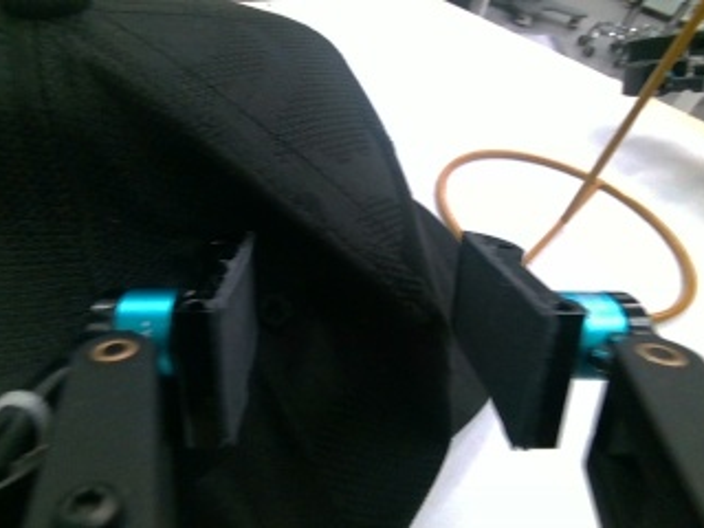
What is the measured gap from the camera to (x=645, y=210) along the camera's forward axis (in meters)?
0.358

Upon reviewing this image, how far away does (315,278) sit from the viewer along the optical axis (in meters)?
0.111

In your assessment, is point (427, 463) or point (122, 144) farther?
point (427, 463)

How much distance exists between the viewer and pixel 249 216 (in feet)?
0.332

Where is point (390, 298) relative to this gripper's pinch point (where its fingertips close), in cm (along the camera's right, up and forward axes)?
(0.8, -0.6, 0.4)

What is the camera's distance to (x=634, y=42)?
1.342 ft

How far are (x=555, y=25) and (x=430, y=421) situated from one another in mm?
3709

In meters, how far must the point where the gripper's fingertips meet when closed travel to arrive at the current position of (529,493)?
0.124

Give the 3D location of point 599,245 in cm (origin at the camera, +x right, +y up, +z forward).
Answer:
(16.0, 1.2, 32.2)

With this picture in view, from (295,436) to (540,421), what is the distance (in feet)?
0.219

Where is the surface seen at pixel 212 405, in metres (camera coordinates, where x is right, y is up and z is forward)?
(-0.023, -0.024, 0.078)

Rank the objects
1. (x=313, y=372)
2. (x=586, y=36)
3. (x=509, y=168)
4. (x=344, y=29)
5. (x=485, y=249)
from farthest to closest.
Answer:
1. (x=586, y=36)
2. (x=344, y=29)
3. (x=509, y=168)
4. (x=313, y=372)
5. (x=485, y=249)

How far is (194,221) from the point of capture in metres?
0.099

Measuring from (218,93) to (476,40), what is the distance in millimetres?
602

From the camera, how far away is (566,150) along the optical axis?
0.435 metres

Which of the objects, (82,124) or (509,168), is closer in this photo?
(82,124)

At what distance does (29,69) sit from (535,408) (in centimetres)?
12.8

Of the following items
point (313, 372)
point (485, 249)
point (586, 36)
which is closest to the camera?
point (485, 249)

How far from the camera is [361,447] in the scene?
13.4 centimetres

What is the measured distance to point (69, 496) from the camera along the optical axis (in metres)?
0.046

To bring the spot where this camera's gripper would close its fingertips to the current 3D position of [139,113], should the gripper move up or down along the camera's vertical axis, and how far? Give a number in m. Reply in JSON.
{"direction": "up", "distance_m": 0.037}

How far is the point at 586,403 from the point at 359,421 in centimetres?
13.3

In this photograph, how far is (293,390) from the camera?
12.0 cm

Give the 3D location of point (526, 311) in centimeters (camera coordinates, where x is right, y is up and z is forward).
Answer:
(3.0, -0.8, 8.4)

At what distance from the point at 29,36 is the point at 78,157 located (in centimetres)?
3.1

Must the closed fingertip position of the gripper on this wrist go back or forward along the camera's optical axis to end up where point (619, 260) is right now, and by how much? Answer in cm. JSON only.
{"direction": "forward", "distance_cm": 20.2}
